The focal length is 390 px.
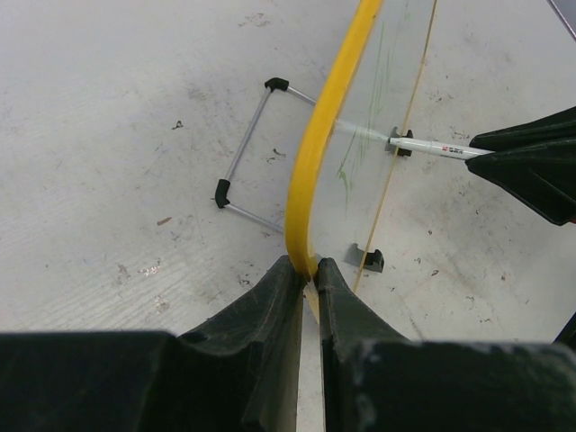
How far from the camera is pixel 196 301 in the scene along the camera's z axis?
332mm

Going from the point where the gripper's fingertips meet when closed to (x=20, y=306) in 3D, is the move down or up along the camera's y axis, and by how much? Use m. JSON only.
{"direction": "down", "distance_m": 0.047}

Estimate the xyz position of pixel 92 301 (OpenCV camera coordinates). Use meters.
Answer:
(-0.149, 0.065, 0.310)

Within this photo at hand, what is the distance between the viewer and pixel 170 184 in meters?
0.353

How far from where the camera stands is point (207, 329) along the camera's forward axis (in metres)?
0.082

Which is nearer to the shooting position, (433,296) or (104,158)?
(104,158)

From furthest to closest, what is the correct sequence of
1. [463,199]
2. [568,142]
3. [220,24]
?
[463,199] > [220,24] > [568,142]

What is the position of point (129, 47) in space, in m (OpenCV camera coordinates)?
(-0.148, -0.158, 0.379)

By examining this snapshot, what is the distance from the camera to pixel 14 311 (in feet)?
0.969

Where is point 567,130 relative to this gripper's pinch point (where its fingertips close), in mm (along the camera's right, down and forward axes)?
(179, -76, 94)

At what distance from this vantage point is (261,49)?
1.382 ft

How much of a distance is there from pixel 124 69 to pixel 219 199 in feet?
0.488

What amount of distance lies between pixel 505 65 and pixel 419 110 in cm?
19.3

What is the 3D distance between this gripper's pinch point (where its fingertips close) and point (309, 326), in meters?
0.217

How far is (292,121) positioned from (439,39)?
265 mm

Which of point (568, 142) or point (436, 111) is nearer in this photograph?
point (568, 142)

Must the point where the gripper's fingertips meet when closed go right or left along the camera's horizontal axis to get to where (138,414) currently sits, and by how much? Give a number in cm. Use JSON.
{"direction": "left", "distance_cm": 2.0}

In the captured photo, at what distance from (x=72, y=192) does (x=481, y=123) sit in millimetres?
469

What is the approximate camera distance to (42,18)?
363 millimetres

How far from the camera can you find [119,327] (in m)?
0.310

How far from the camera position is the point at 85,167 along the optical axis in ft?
1.106

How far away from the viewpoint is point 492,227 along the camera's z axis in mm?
448

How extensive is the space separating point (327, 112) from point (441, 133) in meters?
0.419

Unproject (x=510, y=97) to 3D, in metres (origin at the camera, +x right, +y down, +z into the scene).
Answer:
(0.314, -0.167, 0.522)

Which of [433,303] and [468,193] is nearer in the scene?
[433,303]

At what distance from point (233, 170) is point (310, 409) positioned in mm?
225

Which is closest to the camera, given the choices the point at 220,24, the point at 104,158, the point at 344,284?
the point at 344,284
